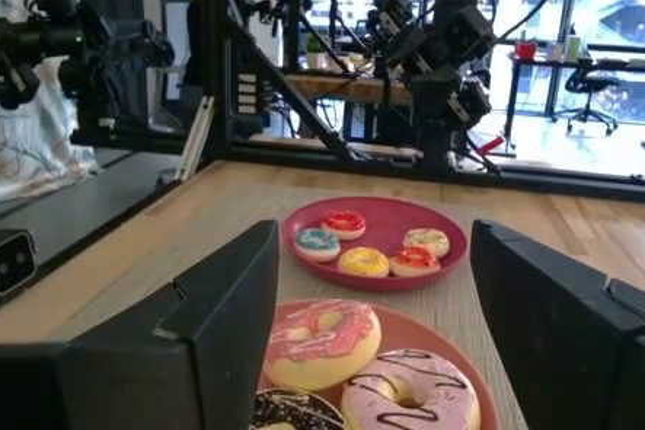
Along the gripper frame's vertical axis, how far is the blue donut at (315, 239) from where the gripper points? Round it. The gripper should go 20 centimeters down.
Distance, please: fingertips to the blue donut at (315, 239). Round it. It's 41 centimeters.
